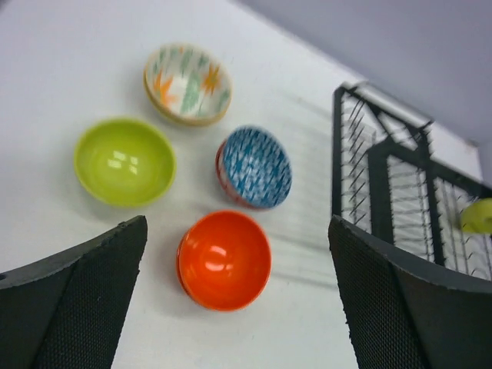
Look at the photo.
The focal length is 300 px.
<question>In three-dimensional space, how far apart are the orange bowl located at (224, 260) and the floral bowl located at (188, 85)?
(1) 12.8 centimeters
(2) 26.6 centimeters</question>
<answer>(2) 26.6 centimeters</answer>
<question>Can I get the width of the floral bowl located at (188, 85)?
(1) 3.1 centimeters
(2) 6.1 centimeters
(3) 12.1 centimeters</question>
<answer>(3) 12.1 centimeters</answer>
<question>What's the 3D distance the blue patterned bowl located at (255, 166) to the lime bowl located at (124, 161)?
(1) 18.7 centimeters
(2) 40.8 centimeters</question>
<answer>(1) 18.7 centimeters</answer>
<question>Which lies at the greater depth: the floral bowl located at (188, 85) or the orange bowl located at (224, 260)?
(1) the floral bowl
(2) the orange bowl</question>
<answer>(1) the floral bowl</answer>
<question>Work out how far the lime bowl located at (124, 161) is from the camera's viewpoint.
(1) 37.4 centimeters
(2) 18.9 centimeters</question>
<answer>(1) 37.4 centimeters</answer>
